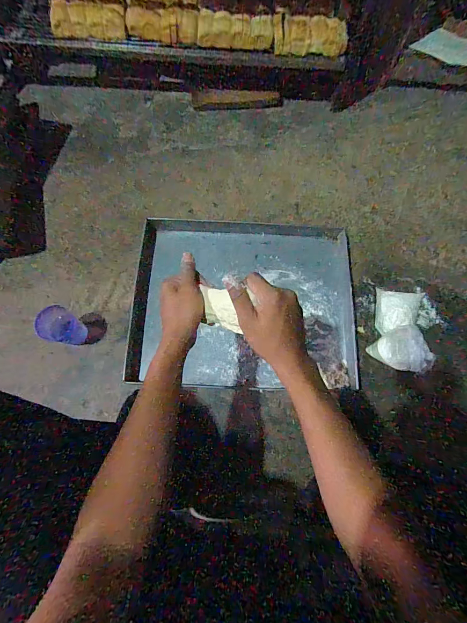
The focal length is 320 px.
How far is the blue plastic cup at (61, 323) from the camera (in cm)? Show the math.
Edge pixels: (34, 327), (87, 327)
Actual size ≈ 12.0 cm
Size in the image = 87 − 34 = 53 px
Depth = focal length × actual size / size in the image = 320 × 12.0 / 53 = 72.5 cm
